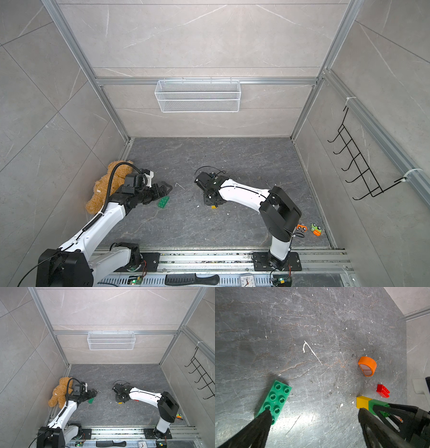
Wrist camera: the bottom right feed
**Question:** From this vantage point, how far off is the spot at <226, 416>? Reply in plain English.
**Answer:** It's roughly 123 millimetres from the lens.

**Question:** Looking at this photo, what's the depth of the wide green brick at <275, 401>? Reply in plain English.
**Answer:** Close to 146 millimetres.

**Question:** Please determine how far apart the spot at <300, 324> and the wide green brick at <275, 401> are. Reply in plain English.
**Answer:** roughly 151 millimetres

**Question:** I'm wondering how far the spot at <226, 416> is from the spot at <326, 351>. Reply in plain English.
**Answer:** Looks like 215 millimetres.

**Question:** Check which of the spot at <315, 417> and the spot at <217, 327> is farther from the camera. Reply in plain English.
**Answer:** The spot at <315, 417> is the more distant one.

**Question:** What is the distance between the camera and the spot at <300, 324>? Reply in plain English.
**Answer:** Roughly 192 millimetres from the viewpoint.

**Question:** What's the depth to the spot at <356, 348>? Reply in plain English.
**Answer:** Looks like 316 millimetres.

